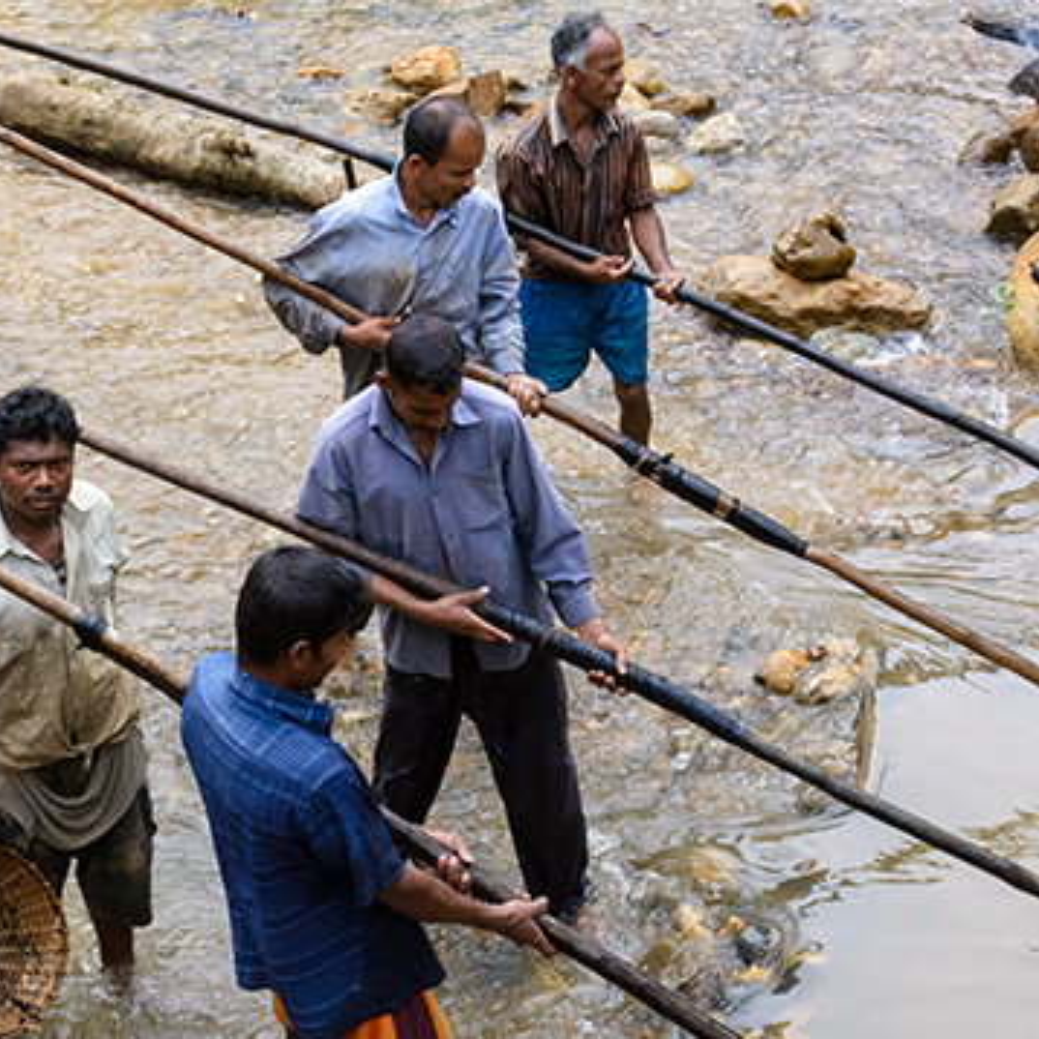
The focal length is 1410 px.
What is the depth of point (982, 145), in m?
7.328
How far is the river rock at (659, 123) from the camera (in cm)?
787.5
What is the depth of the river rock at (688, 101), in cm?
810.2
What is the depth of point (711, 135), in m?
7.775
